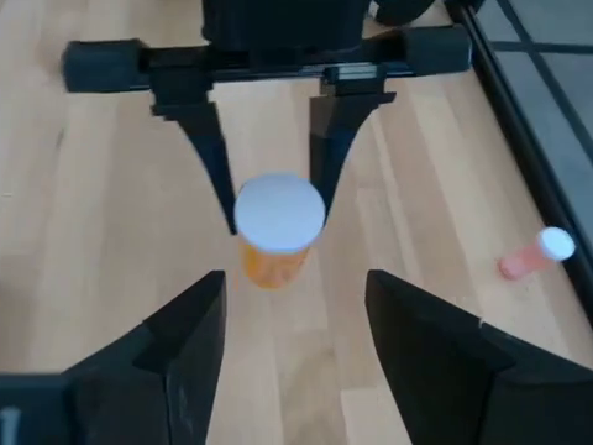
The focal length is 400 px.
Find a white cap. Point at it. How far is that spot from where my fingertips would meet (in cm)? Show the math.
Where the fingertips would meet: pixel (298, 290), depth ≈ 10.9 cm
White cap: pixel (278, 210), depth ≈ 19.9 cm
Forward = object depth - fingertip depth = 19.9 - 10.9 = 9.0 cm
Right of the fingertips ≈ -0.1 cm
Down from the fingertips ≈ -2.4 cm
Straight-line distance = sqrt(forward^2 + right^2 + down^2) = sqrt(9.0^2 + (-0.1)^2 + (-2.4)^2) = 9.3 cm
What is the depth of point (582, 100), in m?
1.742
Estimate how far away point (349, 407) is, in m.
0.306
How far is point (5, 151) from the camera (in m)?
0.374
